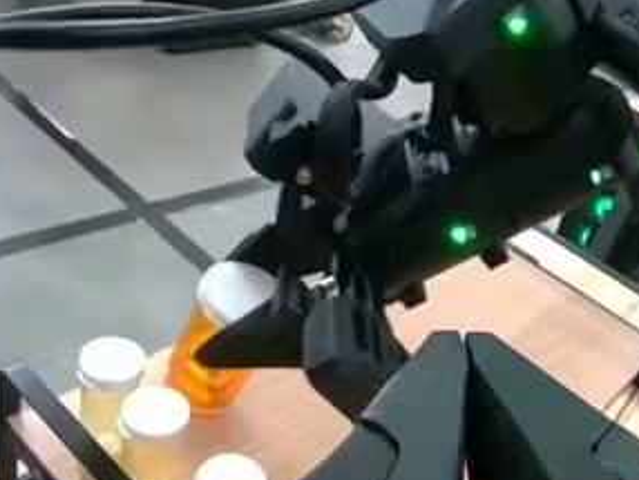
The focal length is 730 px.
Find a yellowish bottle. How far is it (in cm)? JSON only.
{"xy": [108, 358], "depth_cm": 30.7}
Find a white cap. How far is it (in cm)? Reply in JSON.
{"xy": [229, 474], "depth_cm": 27.4}
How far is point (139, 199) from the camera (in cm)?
223.1
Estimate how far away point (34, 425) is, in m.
0.320
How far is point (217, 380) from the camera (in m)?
0.367
